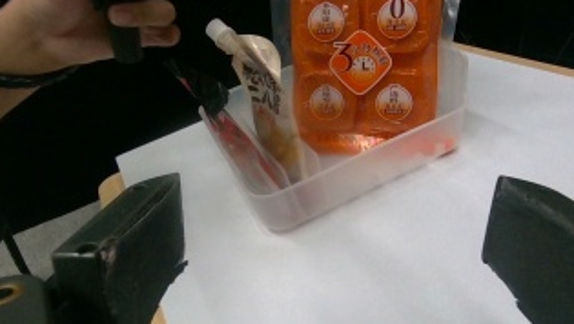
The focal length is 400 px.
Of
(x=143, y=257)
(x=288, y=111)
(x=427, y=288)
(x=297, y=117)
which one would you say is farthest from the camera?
(x=297, y=117)

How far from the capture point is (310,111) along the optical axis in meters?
0.422

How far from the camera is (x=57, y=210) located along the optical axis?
1403mm

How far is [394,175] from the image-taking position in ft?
1.220

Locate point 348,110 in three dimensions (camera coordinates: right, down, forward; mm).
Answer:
(64, -53, 410)

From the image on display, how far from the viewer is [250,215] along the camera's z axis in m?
0.385

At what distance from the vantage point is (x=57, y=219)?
5.261 feet

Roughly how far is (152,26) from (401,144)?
234mm

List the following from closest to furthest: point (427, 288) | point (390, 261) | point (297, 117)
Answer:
point (427, 288)
point (390, 261)
point (297, 117)

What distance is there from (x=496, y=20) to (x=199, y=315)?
5.139 feet

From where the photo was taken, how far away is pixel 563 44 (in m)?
1.349

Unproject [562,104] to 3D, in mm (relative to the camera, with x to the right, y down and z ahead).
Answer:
(290, -60, 411)

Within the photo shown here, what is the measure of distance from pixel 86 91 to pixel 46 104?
0.406 feet

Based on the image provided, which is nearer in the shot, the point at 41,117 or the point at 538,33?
the point at 41,117

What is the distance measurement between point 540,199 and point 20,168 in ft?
5.029

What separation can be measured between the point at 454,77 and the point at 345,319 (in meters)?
0.247

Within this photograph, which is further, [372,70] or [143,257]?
[372,70]

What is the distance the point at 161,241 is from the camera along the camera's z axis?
0.076 meters

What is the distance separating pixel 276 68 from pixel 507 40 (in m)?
1.458

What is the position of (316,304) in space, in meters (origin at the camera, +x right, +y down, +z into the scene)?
(0.021, 0.104, 0.284)

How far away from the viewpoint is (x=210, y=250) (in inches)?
14.12

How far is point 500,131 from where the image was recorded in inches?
15.69

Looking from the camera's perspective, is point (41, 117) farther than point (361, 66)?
Yes
